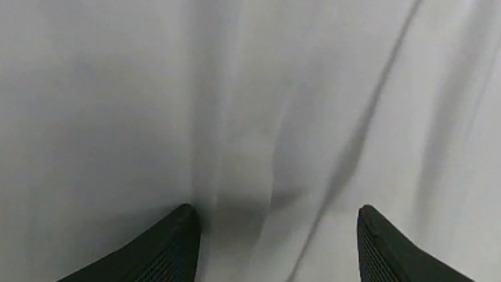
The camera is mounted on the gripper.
Prompt: Would the gripper still be short of the white cloth seen at 279,22 after advancing 2 centimeters in the direction it points?
Response: yep

